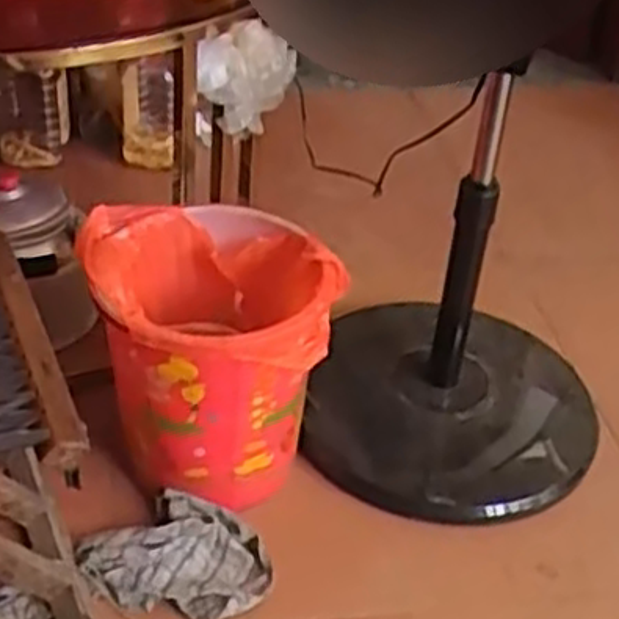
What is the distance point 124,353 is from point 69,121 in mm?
821

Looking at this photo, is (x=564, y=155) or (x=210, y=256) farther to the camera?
(x=564, y=155)

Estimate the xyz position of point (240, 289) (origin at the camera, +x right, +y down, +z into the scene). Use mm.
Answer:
(-76, -23, 1113)

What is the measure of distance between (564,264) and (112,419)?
0.66m

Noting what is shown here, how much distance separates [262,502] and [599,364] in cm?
46.6

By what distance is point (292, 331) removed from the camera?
95.4 cm

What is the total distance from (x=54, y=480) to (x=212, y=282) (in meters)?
0.28

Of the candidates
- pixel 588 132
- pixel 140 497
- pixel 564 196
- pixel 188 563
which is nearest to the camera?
pixel 188 563

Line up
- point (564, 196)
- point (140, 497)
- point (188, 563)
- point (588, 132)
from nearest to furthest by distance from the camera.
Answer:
point (188, 563), point (140, 497), point (564, 196), point (588, 132)

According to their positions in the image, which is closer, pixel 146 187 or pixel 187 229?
pixel 187 229

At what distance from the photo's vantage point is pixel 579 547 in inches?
43.67

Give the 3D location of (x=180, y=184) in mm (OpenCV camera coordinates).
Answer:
(-179, -175, 1387)

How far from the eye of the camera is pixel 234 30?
3.642ft

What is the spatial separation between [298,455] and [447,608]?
0.22m

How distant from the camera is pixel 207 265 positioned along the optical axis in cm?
109.2

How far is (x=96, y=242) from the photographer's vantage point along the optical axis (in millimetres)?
1047

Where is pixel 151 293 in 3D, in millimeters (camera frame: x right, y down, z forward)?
(-175, -17, 1107)

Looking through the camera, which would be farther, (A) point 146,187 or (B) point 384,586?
(A) point 146,187

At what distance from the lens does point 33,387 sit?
0.77 m

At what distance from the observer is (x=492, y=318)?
1.29 metres

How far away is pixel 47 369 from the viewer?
2.632 feet

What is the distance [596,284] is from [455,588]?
540 millimetres

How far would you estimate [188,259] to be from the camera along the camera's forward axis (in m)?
1.10
